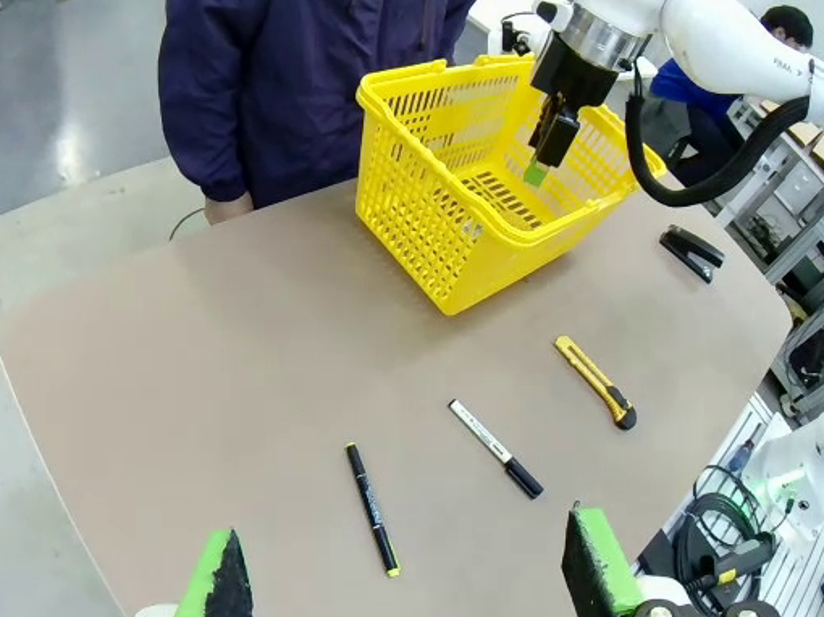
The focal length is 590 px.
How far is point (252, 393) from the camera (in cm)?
57.1
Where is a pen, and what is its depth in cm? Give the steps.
Position in the image: (514, 467)
Endpoints: (452, 400), (538, 494)
Size in the image = √((538 - 452)² + (494 - 400)²) = 127 px
Actual size ≈ 13.8 cm
Distance = focal length × actual size / size in the image = 590 × 13.8 / 127 = 64.1 cm
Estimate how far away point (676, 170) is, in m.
2.568
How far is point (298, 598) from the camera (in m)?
0.482
